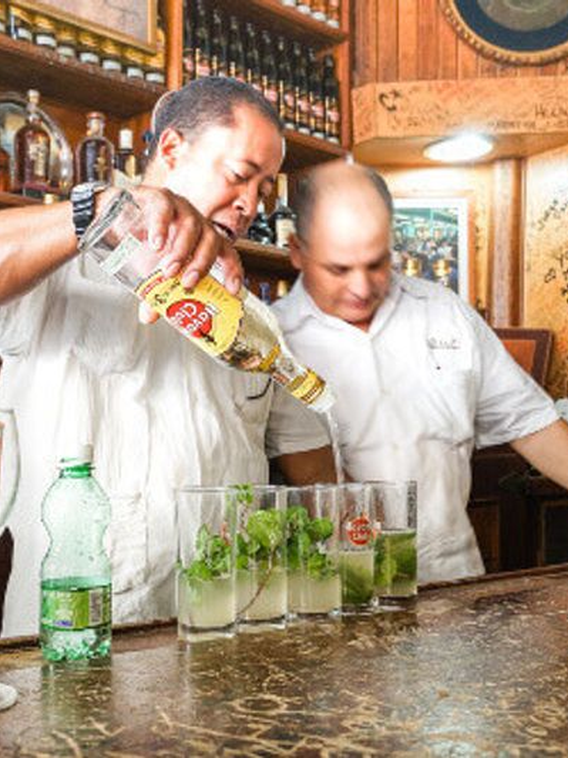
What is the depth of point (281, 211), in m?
3.051
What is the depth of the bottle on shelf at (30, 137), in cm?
253.3
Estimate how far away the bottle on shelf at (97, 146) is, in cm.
266.4
